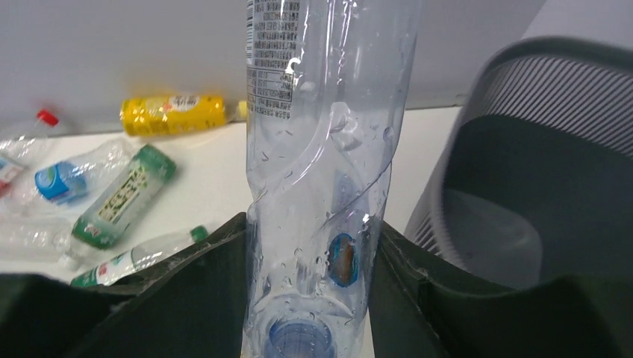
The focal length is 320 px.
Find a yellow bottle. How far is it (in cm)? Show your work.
Location: (154, 115)
Edge pixels: (183, 96), (185, 132)
Size in pixels = √((185 − 183)² + (132 − 96)²) = 36 px
True size ≈ 6.4 cm
Distance from the camera = focal length × true size / size in pixels = 320 × 6.4 / 36 = 56.9 cm
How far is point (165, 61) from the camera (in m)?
0.508
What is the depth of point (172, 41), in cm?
47.4
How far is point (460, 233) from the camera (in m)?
0.503
